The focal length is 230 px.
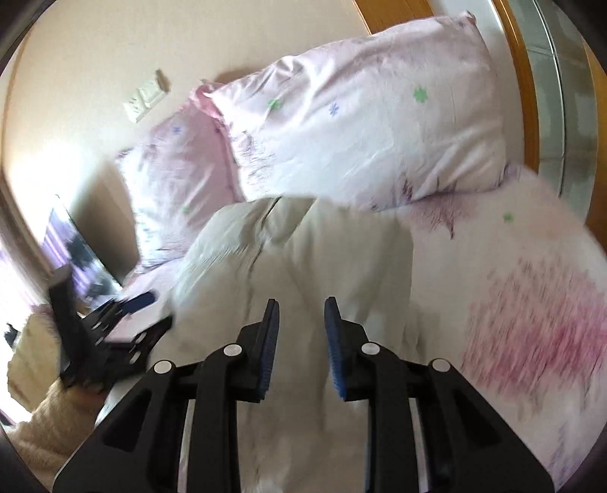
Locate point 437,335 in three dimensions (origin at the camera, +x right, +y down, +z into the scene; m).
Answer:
(0.145, 0.093, 0.212)

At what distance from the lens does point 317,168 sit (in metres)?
0.39

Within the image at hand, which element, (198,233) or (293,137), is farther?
(198,233)

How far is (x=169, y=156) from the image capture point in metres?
0.48

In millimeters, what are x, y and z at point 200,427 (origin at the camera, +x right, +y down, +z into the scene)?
(-26, 46, 43)

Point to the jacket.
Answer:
(303, 258)

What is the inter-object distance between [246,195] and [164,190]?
226mm

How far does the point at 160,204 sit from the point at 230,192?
205 millimetres

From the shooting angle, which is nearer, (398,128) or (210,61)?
(398,128)

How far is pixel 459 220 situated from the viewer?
1.025ft

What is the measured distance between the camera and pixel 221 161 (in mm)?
500

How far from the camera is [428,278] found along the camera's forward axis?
26.9cm

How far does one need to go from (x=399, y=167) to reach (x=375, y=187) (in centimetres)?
5.5

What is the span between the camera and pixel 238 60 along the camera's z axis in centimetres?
39.2

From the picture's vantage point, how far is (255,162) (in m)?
0.44

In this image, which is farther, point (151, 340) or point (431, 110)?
point (431, 110)

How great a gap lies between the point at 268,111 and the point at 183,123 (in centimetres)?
24.4

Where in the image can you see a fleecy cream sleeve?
(49, 428)

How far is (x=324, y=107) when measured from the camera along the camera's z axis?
0.33 meters
